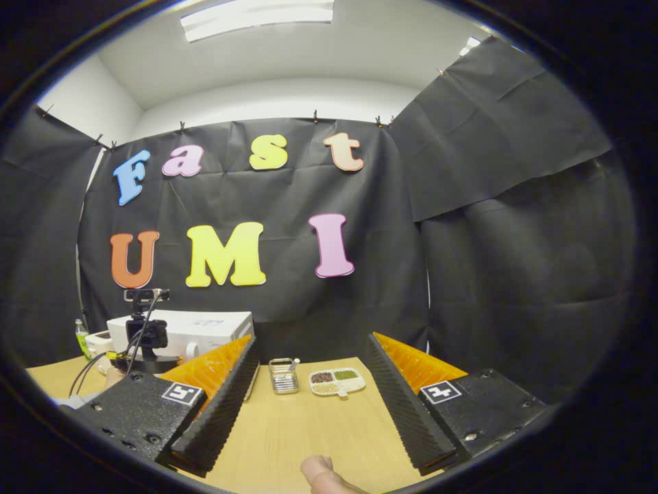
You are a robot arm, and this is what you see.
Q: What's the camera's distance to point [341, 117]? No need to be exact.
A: 119 cm
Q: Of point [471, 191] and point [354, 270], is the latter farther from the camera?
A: yes
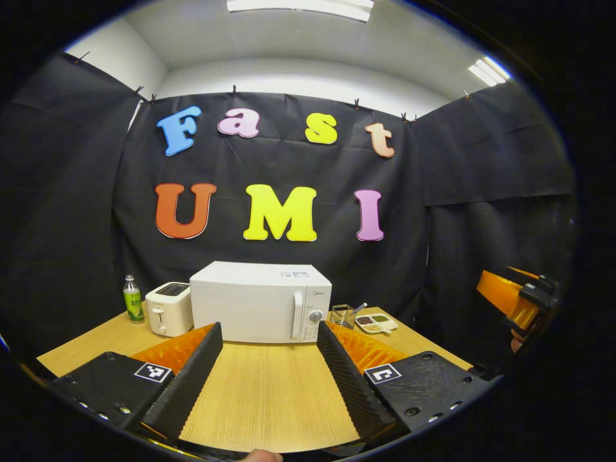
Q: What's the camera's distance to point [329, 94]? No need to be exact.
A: 110 cm
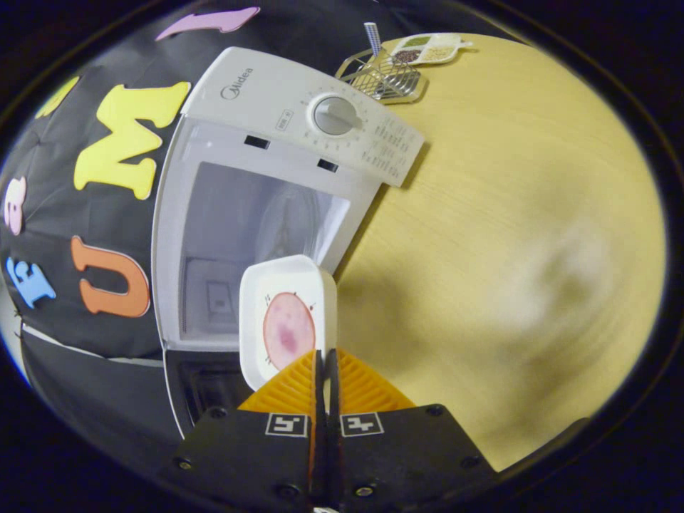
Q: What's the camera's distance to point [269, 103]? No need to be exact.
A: 13 cm
